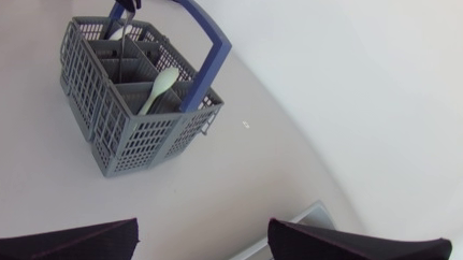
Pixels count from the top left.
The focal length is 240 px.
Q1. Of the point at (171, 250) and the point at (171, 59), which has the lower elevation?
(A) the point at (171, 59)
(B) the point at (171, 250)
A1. B

